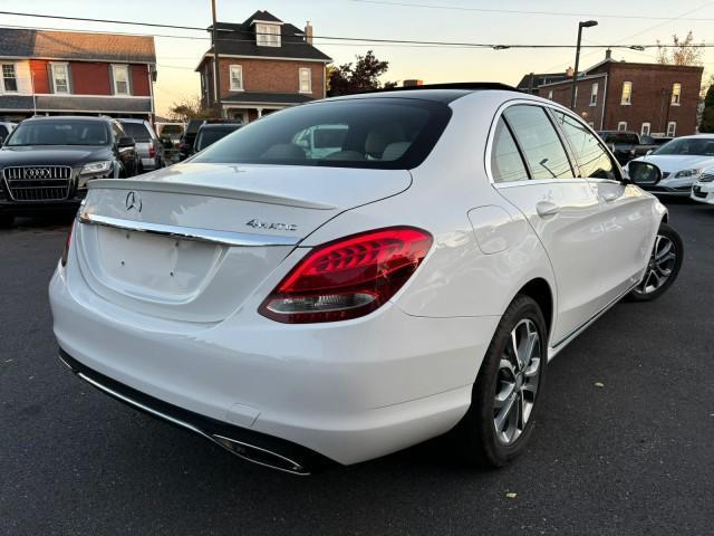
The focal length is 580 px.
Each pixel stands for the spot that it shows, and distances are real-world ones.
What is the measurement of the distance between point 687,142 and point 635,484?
1327 centimetres

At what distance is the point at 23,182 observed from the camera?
8117 millimetres

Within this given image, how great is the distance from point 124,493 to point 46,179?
6.96 meters

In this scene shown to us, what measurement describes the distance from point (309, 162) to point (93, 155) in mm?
7236

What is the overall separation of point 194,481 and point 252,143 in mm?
1642

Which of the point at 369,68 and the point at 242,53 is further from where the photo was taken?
the point at 369,68

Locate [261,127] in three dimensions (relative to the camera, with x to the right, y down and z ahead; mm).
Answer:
(-526, -772, 3225)

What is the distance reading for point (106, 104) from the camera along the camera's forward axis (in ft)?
109

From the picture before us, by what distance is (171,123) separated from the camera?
122ft

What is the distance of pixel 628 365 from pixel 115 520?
10.2 feet

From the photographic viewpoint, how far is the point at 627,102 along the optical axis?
4591 cm

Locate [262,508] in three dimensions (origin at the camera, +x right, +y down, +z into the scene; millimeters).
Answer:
(-375, 956, 2324)

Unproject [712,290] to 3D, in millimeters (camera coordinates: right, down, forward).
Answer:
(3395, 218, 5586)

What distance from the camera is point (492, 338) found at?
7.33 ft

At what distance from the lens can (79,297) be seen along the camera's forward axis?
2389 millimetres

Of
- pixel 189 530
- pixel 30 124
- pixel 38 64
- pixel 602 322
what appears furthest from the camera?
pixel 38 64

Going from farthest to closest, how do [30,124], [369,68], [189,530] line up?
1. [369,68]
2. [30,124]
3. [189,530]

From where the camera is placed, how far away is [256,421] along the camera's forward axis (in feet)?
6.07

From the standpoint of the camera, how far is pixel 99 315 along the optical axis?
7.38 ft

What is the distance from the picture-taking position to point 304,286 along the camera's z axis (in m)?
1.82

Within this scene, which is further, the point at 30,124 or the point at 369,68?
the point at 369,68

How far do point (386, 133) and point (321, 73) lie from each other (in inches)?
1519

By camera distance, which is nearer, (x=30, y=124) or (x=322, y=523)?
(x=322, y=523)
